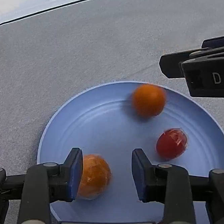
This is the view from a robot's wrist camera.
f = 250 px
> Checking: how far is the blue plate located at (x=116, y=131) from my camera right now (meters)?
About 0.270 meters.
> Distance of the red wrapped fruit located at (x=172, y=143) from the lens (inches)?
About 9.6 inches.
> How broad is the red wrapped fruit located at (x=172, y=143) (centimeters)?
About 3.6 centimeters.
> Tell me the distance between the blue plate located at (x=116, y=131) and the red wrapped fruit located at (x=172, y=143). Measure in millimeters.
About 63 millimeters.
